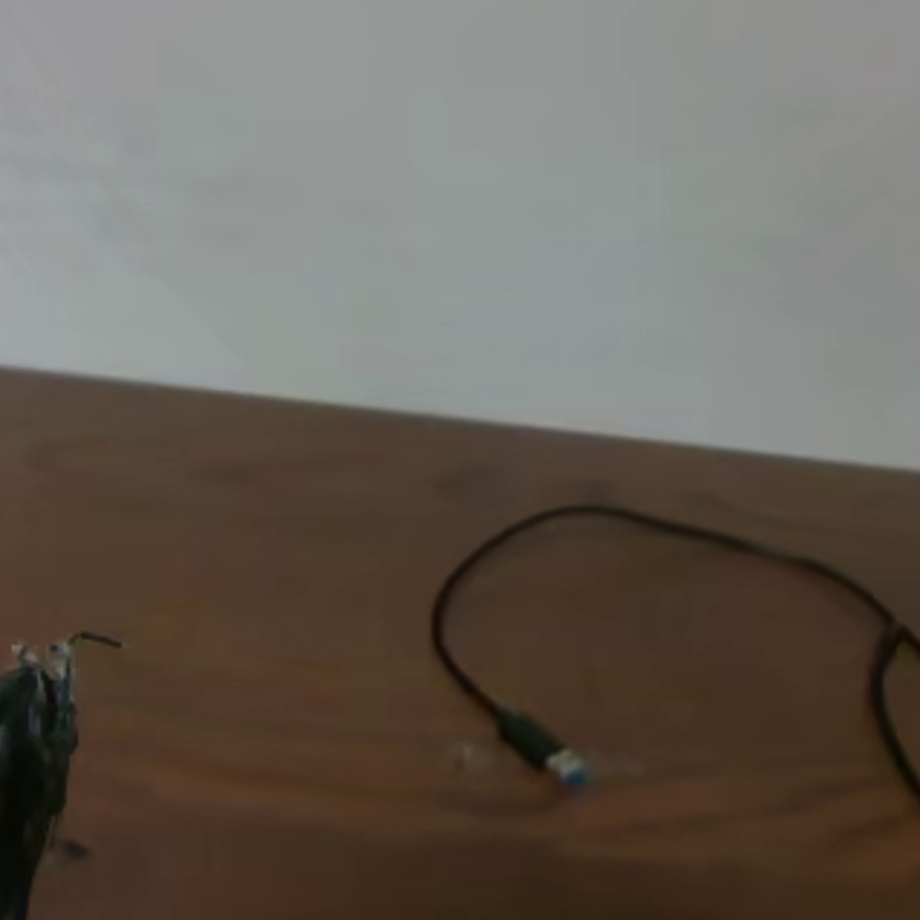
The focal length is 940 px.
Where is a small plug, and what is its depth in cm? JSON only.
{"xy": [530, 742], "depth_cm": 39.3}
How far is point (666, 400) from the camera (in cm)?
65.9
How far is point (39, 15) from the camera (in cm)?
54.5
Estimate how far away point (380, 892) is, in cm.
32.6
